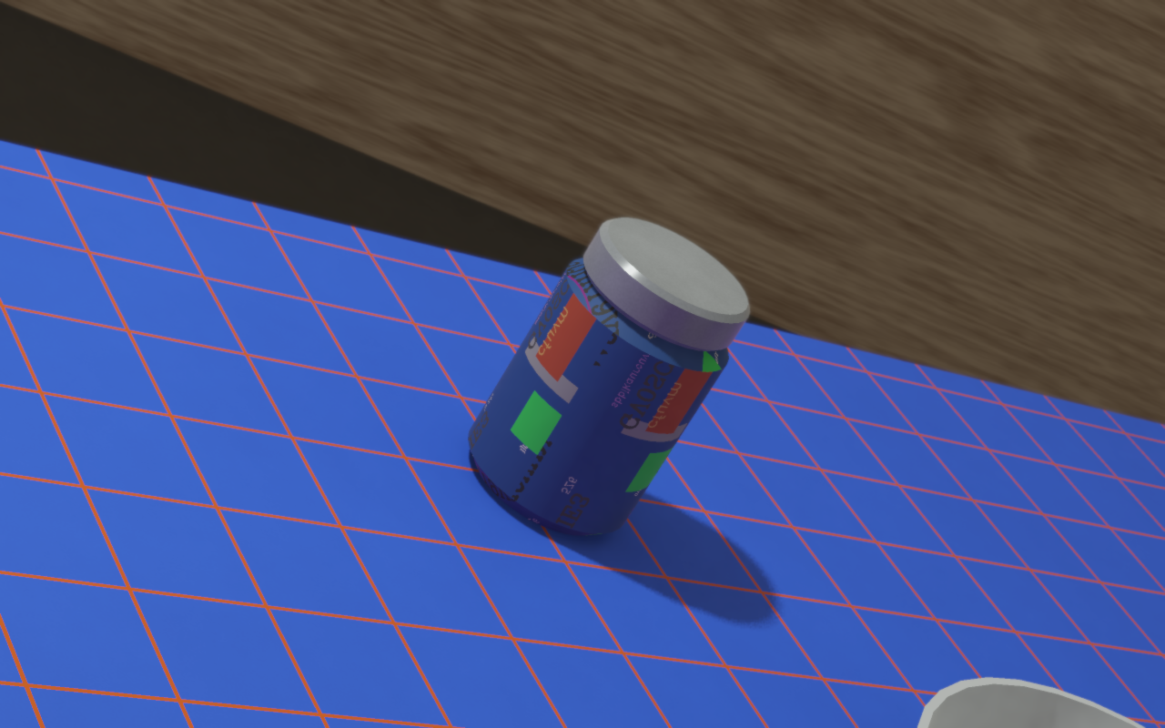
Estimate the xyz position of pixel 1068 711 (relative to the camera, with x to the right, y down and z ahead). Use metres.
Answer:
(0.156, 0.112, 0.821)

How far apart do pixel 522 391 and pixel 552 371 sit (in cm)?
1.5

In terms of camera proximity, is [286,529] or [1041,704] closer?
[286,529]

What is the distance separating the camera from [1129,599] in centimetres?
106.1

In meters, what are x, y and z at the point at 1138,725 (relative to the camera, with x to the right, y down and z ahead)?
(0.180, 0.117, 0.829)

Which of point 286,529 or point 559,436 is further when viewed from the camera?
point 559,436

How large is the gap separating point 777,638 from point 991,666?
0.109 m

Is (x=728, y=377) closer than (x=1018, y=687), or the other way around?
(x=1018, y=687)

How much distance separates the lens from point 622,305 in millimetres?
815

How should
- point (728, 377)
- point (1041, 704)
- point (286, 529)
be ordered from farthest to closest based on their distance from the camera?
point (728, 377) → point (1041, 704) → point (286, 529)

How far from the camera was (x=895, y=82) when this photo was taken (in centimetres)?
365.7

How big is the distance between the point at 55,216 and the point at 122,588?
0.201 m

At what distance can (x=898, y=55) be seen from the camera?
3635mm

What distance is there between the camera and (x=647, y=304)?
0.811 m

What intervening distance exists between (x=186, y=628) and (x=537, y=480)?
0.172 meters

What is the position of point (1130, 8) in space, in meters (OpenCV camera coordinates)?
(0.785, -0.509, 3.658)

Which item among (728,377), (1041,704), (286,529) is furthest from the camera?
(728,377)

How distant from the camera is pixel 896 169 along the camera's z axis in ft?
12.248

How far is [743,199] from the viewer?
3.717 m

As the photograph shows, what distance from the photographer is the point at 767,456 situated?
992 mm

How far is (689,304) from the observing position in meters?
0.812

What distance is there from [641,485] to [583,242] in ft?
9.411

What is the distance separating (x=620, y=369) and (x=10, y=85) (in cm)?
249.3
